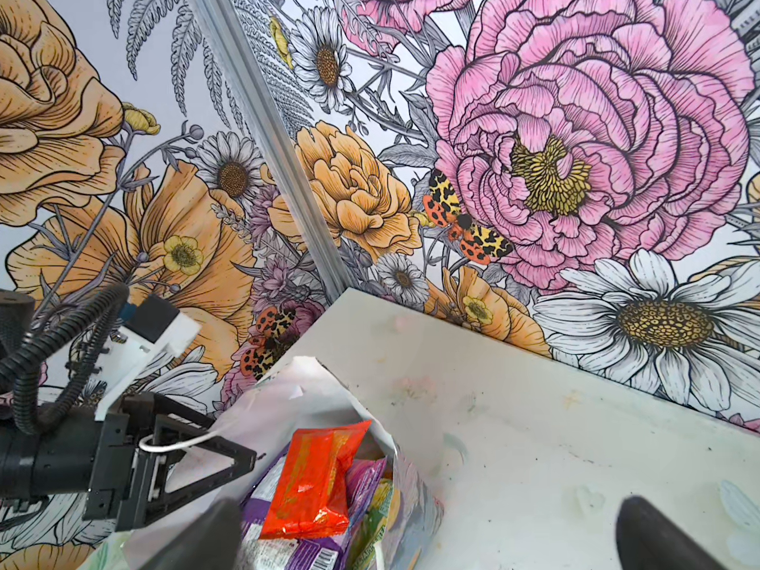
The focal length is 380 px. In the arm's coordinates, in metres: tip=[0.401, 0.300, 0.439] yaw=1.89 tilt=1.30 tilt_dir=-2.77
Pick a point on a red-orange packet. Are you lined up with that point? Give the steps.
Red-orange packet: pixel (308, 511)
Spot straight below the gripper: below the picture
Error right in the picture ≈ -0.141 m
Error up in the picture ≈ 0.090 m
Picture right, in the arm's axes = (cos(yaw), sin(yaw)) = (cos(1.89), sin(1.89)) = (-0.314, 0.949)
Picture up, in the arm's axes = (-sin(yaw), cos(yaw)) = (-0.949, -0.314)
Move = error right × picture right + error up × picture up = -0.141 × (-0.314, 0.949) + 0.090 × (-0.949, -0.314) = (-0.041, -0.162) m
Target = tip + move = (0.401, 0.300) + (-0.041, -0.162) = (0.360, 0.138) m
Length of the move = √((-0.041)² + (-0.162)²) = 0.167 m
Lined up (within 0.02 m)? 0.167 ≥ 0.02, so no
